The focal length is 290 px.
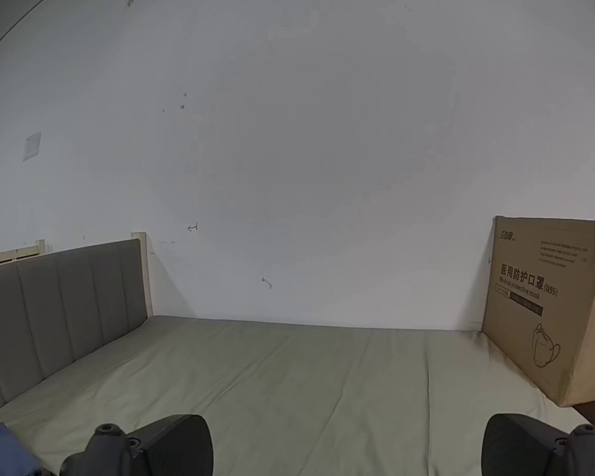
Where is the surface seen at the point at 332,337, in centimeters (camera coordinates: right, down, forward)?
(12.5, 36.4, 101.8)

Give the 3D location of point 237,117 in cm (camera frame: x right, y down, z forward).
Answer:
(-26.4, -51.4, 117.5)

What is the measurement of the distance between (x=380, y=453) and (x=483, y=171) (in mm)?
1085

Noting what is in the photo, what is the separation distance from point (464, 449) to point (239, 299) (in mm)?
1010

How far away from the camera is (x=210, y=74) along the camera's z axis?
1.188m

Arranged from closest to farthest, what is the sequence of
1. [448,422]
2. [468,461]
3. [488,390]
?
[468,461] < [448,422] < [488,390]

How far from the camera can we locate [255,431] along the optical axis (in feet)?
1.647

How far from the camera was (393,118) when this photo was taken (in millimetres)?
1061

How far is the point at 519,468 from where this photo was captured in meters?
0.043

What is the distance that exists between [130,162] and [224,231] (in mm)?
632

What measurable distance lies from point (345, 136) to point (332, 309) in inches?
27.35

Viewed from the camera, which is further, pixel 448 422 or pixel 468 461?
pixel 448 422

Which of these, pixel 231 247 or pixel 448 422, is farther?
pixel 231 247

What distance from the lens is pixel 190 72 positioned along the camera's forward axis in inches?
47.52

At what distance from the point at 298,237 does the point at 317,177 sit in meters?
0.247

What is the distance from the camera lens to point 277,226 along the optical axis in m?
1.169

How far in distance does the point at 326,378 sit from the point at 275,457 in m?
0.325

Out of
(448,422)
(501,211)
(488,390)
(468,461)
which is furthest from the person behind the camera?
(501,211)

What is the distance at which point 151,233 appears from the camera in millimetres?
1275

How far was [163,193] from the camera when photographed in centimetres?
125.4

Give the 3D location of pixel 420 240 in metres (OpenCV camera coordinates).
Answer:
(0.480, -0.002, 1.073)

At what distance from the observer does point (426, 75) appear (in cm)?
101.9

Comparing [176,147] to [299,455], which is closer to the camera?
[299,455]
